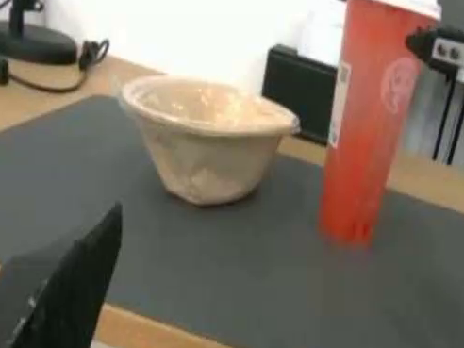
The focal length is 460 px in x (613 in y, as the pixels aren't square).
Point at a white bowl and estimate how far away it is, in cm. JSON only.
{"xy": [213, 135], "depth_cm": 36.8}
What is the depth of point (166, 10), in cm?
88.9
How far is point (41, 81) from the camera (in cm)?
64.8
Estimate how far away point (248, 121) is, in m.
0.51
